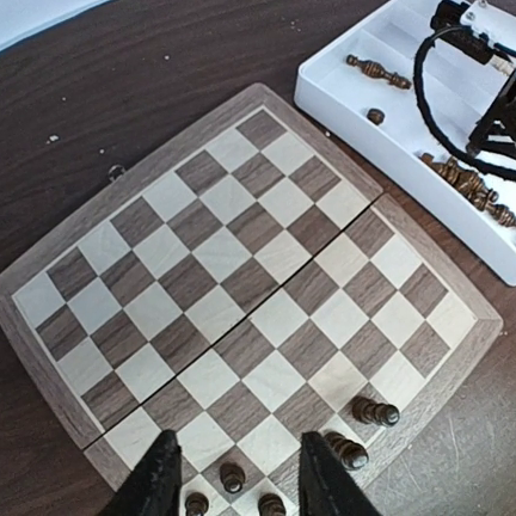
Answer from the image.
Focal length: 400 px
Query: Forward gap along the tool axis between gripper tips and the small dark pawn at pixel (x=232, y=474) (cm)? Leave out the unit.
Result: 7.8
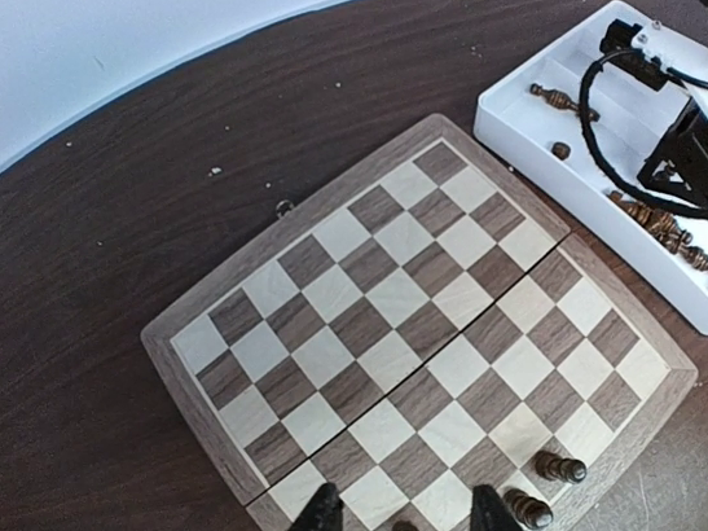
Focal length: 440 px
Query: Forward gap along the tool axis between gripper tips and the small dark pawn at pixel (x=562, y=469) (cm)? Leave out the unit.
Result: 8.5
